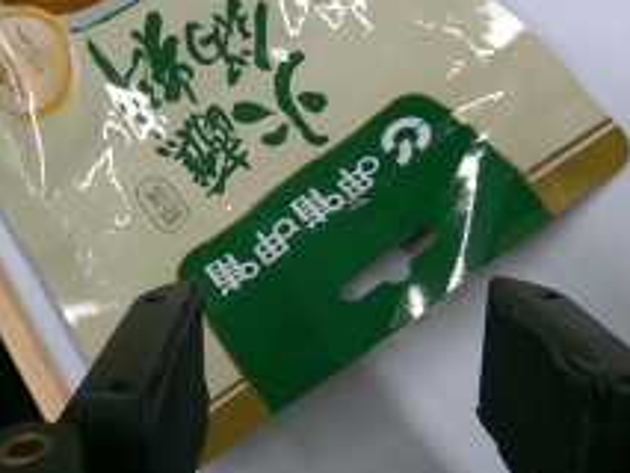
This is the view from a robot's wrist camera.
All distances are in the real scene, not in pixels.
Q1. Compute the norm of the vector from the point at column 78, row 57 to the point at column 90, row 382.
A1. 12 centimetres

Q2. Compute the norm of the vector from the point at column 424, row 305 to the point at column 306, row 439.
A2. 4 centimetres

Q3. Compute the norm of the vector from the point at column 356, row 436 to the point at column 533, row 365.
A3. 6 centimetres

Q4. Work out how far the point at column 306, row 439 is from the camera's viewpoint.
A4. 14 centimetres

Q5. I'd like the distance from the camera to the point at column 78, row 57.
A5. 17 centimetres

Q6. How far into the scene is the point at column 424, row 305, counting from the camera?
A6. 14 centimetres

